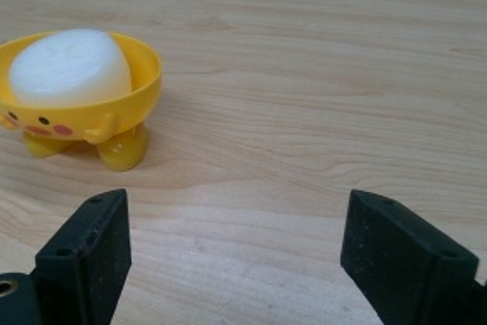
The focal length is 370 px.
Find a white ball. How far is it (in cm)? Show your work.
Pixel: (69, 71)
Endpoints: (11, 75), (126, 60)
Size in the image = √((126 - 11)² + (75 - 60)²) = 116 px
Actual size ≈ 6.3 cm
Distance from the camera = focal length · actual size / size in the image = 370 · 6.3 / 116 = 20.1 cm
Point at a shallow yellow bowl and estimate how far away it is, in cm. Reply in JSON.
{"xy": [103, 123], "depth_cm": 19.4}
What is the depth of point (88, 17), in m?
0.366
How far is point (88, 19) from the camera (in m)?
0.365
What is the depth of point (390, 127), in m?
0.226
